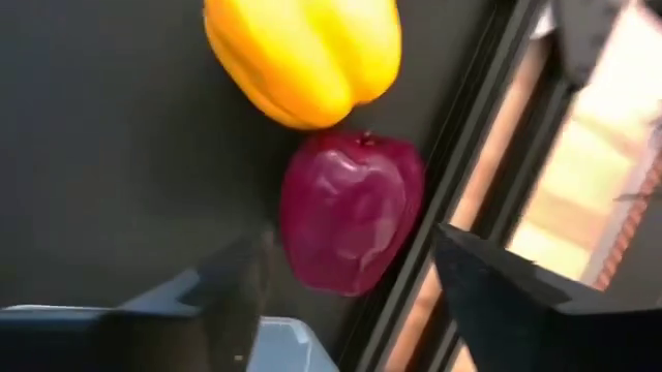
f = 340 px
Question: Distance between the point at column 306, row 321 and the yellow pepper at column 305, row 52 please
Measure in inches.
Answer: 6.6 inches

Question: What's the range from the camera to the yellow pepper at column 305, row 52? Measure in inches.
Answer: 5.0 inches

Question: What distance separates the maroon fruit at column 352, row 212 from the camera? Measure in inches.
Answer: 5.8 inches

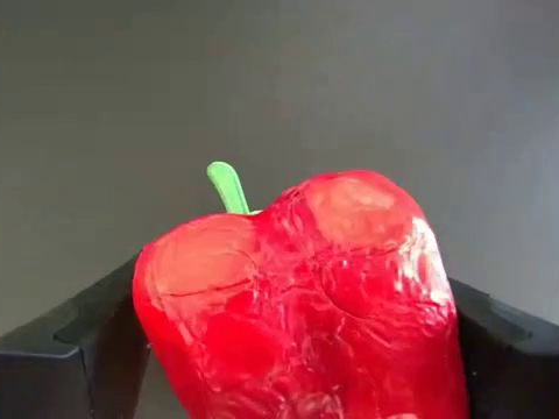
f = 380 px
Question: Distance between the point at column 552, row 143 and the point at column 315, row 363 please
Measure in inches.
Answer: 6.8 inches

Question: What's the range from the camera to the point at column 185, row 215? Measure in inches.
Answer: 5.6 inches

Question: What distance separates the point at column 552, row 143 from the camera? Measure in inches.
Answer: 7.2 inches

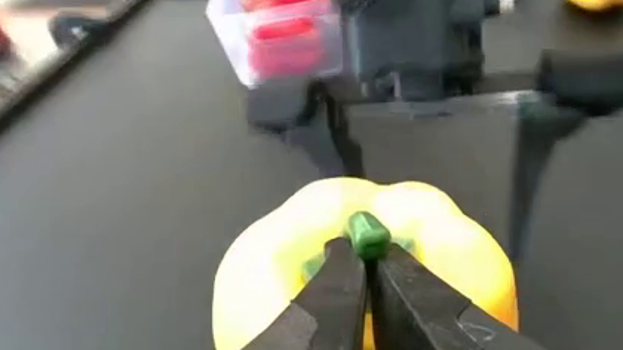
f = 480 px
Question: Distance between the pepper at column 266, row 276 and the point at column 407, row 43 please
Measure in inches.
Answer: 5.2 inches

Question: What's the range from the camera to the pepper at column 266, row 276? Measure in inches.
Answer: 4.4 inches

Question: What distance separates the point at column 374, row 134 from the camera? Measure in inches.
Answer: 16.3 inches

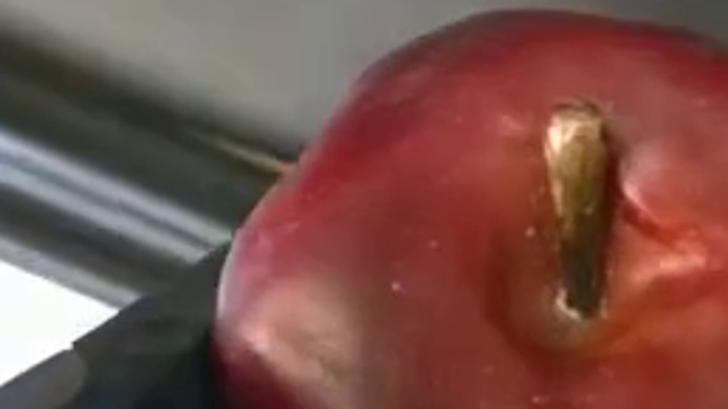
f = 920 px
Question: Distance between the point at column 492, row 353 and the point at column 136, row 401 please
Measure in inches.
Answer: 1.0 inches

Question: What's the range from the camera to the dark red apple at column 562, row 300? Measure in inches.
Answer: 2.7 inches

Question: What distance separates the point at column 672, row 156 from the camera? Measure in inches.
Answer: 2.6 inches

